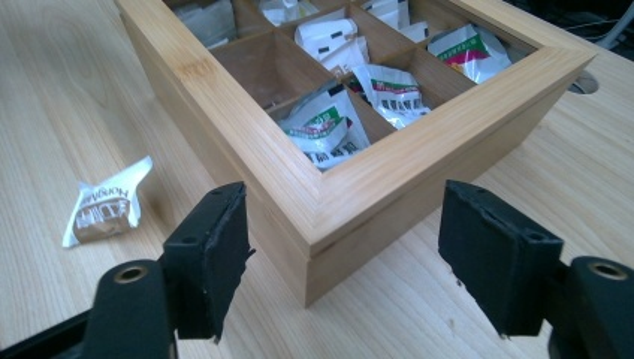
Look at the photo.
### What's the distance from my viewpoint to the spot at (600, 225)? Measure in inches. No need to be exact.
9 in

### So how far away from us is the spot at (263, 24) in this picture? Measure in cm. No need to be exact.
23 cm

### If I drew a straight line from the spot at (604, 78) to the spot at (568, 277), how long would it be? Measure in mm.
390 mm

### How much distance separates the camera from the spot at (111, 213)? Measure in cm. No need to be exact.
20 cm

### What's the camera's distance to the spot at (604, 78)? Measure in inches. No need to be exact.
13 in

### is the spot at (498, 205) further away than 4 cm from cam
Yes

